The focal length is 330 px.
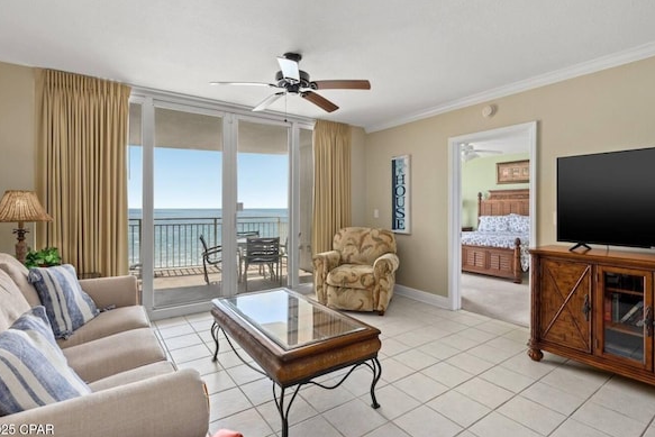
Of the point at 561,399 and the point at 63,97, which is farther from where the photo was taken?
the point at 63,97

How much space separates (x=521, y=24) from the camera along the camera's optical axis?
7.18 feet

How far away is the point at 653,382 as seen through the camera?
2.16 metres

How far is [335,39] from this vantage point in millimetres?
2423

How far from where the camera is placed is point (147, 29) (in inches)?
91.5

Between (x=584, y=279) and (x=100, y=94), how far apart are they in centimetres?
454

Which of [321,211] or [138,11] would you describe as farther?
[321,211]

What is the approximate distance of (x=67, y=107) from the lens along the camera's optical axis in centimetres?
313

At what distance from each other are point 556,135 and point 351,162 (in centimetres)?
276

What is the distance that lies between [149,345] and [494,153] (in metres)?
6.63

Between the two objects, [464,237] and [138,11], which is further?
[464,237]

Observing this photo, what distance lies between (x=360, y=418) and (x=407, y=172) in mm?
3285

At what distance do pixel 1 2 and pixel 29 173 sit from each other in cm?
152

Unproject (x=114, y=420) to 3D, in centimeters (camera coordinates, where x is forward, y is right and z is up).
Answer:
(102, -64, -60)

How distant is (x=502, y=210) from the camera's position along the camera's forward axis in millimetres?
7149

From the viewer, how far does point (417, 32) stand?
231 cm

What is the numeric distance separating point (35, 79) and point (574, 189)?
15.6ft

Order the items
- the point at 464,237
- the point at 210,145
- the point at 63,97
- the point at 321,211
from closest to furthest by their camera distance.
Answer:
the point at 63,97
the point at 210,145
the point at 321,211
the point at 464,237

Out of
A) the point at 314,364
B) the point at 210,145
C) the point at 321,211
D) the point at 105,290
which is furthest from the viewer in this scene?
the point at 321,211

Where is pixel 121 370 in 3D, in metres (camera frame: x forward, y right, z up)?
(1.74, -1.06, -0.78)

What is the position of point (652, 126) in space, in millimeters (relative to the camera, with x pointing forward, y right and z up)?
(2493, 2509, 713)

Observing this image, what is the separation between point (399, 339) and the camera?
318 cm

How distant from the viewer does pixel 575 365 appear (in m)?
2.62
